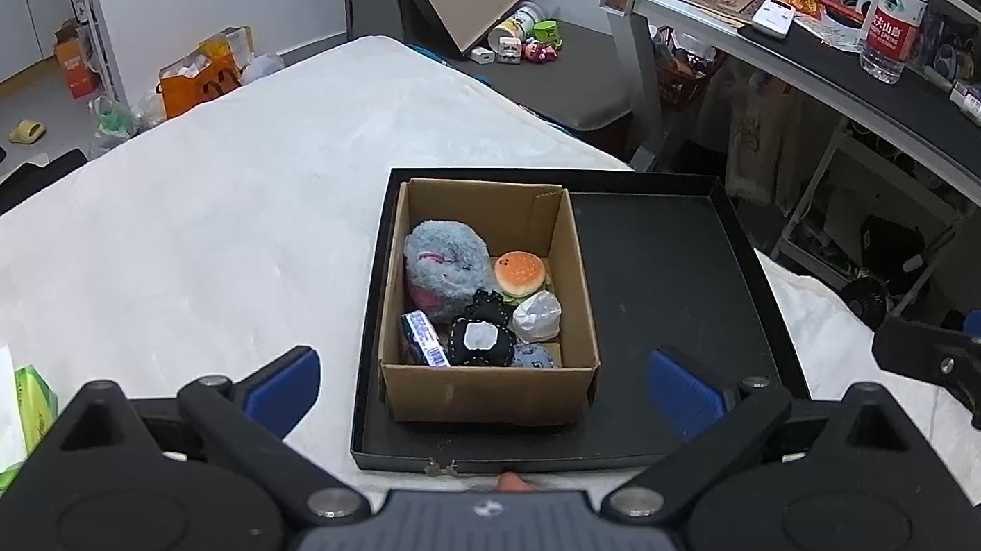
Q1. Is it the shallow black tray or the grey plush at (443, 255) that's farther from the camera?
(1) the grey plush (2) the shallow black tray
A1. 2

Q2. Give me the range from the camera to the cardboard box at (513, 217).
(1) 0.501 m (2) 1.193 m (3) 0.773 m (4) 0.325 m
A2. 1

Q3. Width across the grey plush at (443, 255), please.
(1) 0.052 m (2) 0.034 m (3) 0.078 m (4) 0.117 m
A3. 3

